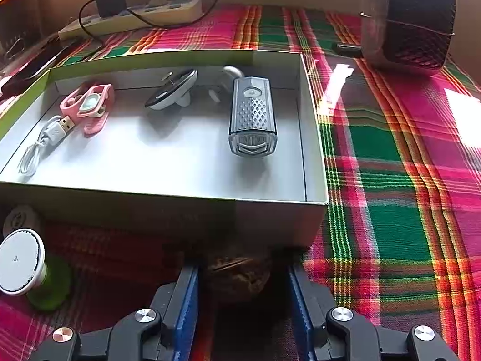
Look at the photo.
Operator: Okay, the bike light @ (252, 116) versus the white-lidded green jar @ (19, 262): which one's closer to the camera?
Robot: the white-lidded green jar
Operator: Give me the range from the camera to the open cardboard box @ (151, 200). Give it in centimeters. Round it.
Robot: around 11 centimeters
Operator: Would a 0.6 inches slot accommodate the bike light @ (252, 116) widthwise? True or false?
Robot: false
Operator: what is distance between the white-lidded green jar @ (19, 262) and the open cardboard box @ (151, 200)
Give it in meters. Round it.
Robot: around 0.07 meters
